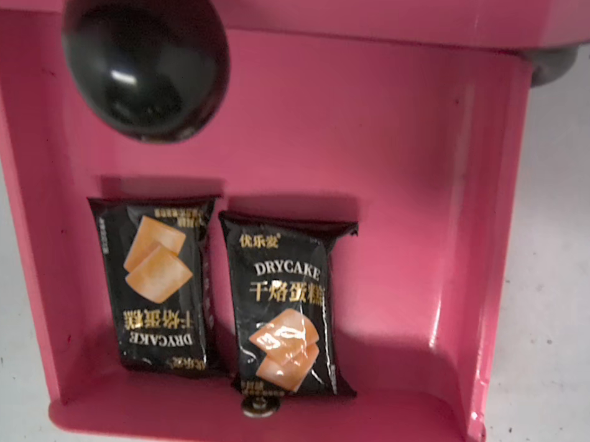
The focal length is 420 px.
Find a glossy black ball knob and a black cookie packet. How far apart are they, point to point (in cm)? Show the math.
Glossy black ball knob: pixel (142, 28), depth ≈ 8.0 cm
Black cookie packet: pixel (150, 232), depth ≈ 16.9 cm
Gap in the image plane ≈ 4.5 cm
Depth gap = 16.9 − 8.0 = 8.9 cm
Straight-line distance = √(gap in the image plane² + depth gap²) = √(4.5² + 8.9²) = 10.0 cm
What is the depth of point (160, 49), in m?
0.082
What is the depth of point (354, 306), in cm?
18.5
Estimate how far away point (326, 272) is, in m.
0.165
